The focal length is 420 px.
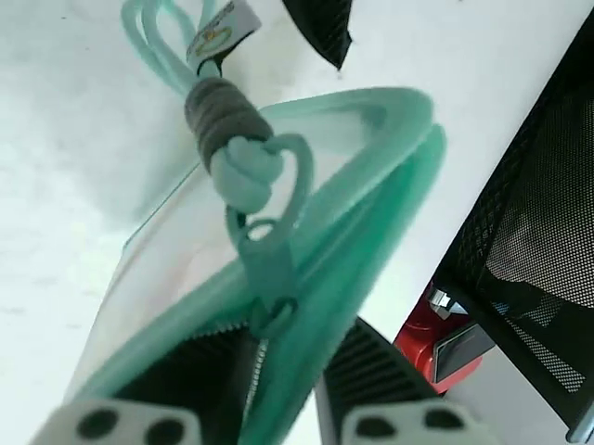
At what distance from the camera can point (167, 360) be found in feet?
0.309

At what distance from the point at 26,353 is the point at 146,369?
0.277m

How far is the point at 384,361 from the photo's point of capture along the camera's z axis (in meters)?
0.099

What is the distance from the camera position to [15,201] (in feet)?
0.825

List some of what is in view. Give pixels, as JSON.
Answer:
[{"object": "grey bead", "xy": [218, 111]}, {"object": "pouch", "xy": [357, 177]}]

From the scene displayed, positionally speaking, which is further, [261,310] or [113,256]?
[113,256]

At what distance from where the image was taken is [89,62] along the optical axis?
238mm

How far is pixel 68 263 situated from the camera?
29.0cm

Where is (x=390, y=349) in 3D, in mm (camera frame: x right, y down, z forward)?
(24, 33, 102)

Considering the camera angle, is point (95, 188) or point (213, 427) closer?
point (213, 427)

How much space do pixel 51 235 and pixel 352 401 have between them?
0.827 ft

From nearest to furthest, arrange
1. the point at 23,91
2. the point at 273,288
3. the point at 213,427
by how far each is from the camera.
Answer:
the point at 213,427 < the point at 273,288 < the point at 23,91

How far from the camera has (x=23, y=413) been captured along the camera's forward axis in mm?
330

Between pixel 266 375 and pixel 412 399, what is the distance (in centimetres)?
4.1

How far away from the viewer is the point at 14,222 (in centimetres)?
25.7

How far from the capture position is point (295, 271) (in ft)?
0.378

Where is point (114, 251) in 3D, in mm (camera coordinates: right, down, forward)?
(-127, 26, 304)
